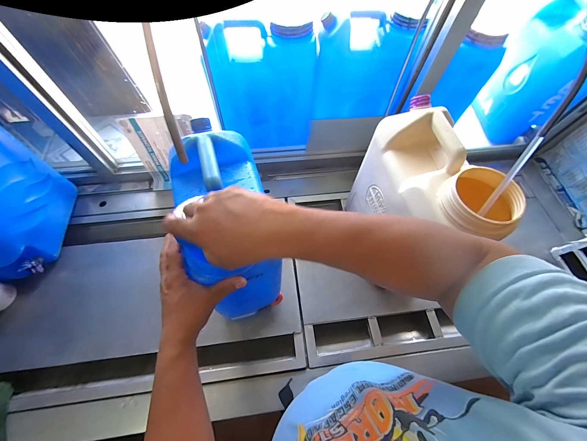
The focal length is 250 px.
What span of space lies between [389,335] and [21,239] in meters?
1.055

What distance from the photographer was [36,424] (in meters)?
0.608

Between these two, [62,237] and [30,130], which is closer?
[62,237]

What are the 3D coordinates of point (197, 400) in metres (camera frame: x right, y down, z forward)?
(-0.120, 0.224, 0.315)

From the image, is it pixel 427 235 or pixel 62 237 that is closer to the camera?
pixel 427 235

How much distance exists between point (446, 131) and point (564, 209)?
87.4 cm

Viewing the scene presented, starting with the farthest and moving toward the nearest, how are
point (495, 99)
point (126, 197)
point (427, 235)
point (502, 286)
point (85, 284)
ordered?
point (495, 99) → point (126, 197) → point (85, 284) → point (427, 235) → point (502, 286)

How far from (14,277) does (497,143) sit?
177.4cm

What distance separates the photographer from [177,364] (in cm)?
31.3

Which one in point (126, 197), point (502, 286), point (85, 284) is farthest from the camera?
point (126, 197)

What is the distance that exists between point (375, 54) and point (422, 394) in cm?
82.3

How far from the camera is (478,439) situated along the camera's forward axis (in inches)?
6.99

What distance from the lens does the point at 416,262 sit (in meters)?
0.259

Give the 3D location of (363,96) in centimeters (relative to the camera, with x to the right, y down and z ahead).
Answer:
(23.3, -41.7, 84.8)

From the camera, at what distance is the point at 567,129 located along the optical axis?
937 mm

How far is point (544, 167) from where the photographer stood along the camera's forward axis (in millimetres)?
1037

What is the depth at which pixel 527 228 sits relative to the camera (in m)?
0.903

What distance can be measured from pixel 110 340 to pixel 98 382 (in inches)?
4.65

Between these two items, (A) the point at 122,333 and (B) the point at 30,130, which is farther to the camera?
(B) the point at 30,130

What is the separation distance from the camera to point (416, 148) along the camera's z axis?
532 mm

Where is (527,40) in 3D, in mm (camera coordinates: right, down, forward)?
(915, -703, 990)

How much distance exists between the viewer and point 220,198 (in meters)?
0.263

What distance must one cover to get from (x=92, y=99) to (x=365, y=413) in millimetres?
1410
